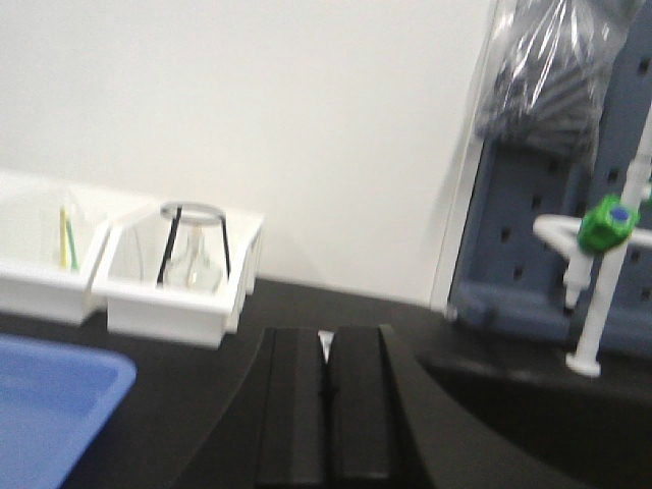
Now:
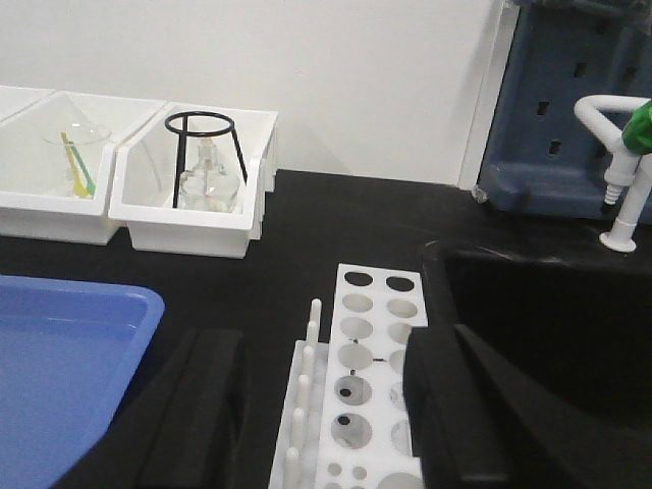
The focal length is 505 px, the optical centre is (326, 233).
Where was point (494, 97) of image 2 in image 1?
[462, 222]
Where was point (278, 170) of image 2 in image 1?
[258, 279]
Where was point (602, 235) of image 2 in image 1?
[568, 355]
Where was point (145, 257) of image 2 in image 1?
[118, 339]
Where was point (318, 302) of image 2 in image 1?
hidden
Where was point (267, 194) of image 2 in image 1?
[246, 294]
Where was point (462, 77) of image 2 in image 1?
[433, 203]
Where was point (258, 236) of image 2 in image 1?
[234, 329]
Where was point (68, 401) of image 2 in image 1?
[20, 461]
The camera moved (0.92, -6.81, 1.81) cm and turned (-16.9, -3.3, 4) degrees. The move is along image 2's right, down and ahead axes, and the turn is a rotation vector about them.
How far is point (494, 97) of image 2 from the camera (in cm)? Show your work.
Match in image 1: (462, 222)
Lens distortion: small
With the camera's turn undone = (462, 222) rotated by (16.9, 3.3, -4) degrees = (496, 54)
Shift in y = 54 - 97 = -43 px
Pixels from centre = 54 - 233 = -179 px
Depth = (focal length * move down - pixels from centre * move ahead) / shift = (505 * (-6.81) - (-179) * 1.81) / (-43) = (-3439.05 - (-323.99)) / (-43) = -3115.06 / (-43) = 72.4 cm
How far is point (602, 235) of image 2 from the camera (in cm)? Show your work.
Match in image 1: (568, 355)
Lens distortion: small
With the camera's turn undone = (568, 355) rotated by (16.9, 3.3, -4) degrees = (602, 187)
Shift in y = 187 - 235 = -48 px
Pixels from centre = 187 - 233 = -46 px
Depth = (focal length * move down - pixels from centre * move ahead) / shift = (505 * (-6.81) - (-46) * 1.81) / (-48) = (-3439.05 - (-83.26)) / (-48) = -3355.79 / (-48) = 69.9 cm
